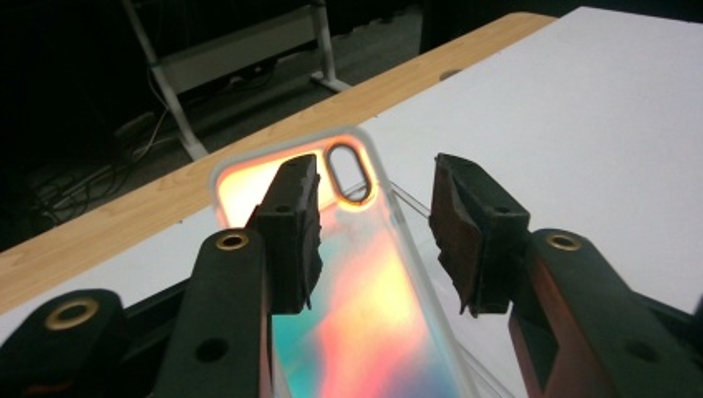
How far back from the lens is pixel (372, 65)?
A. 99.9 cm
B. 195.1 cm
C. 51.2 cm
B
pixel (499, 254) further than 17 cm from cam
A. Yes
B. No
B
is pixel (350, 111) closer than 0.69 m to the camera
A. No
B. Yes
B
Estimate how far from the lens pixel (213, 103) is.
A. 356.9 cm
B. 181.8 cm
B
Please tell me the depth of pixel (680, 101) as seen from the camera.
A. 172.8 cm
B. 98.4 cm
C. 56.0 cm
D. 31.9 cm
D
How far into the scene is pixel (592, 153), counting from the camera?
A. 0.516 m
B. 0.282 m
B
